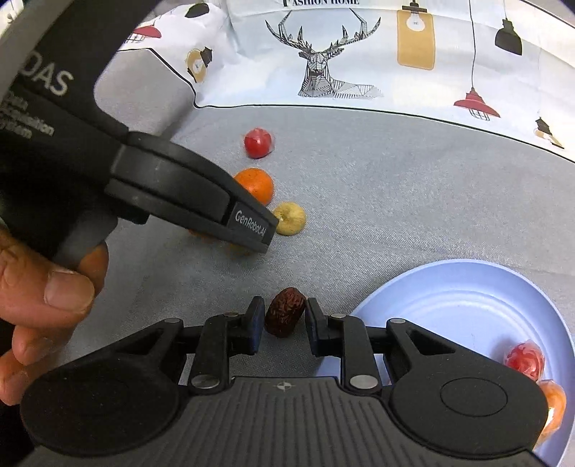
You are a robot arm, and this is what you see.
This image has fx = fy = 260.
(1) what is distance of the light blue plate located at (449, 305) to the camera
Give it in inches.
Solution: 6.2
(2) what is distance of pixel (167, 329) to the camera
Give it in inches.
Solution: 3.2
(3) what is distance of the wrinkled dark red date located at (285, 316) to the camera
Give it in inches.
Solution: 5.5
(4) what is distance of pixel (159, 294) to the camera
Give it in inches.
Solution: 8.0
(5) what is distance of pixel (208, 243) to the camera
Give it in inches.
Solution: 8.9
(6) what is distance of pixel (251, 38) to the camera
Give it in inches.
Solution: 15.2
